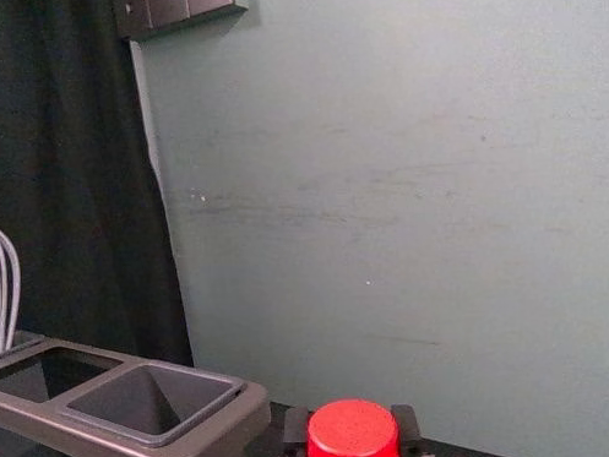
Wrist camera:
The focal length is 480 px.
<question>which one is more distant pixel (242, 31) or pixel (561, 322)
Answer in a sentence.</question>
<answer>Of pixel (242, 31) and pixel (561, 322), the one farther from the camera is pixel (242, 31).</answer>
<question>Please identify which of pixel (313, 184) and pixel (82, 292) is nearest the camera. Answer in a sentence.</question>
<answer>Pixel (313, 184) and pixel (82, 292) differ in depth, and the closer of them is pixel (313, 184).</answer>
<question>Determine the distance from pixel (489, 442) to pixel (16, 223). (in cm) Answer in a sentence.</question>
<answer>The direct distance between pixel (489, 442) and pixel (16, 223) works out to 82.5 centimeters.</answer>
